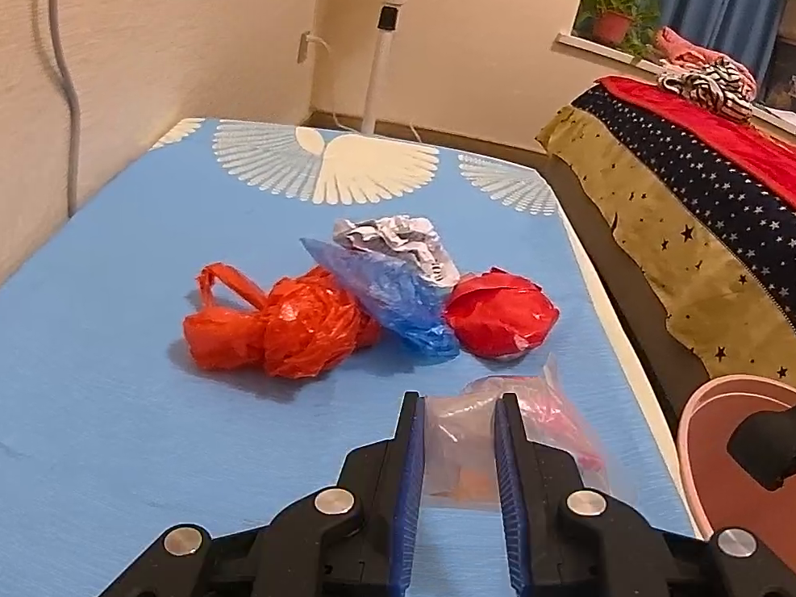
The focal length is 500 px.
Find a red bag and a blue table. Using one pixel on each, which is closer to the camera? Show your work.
Red bag: at (503, 313), depth ≈ 33.2 cm
Blue table: at (58, 444), depth ≈ 18.0 cm
Depths: 18.0 < 33.2
Closer: blue table
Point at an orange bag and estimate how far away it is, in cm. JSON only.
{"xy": [276, 326], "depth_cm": 23.6}
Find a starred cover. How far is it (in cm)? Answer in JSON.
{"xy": [785, 258], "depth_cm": 47.5}
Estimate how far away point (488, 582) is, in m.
0.193
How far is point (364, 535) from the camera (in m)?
0.073
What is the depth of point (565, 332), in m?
0.363
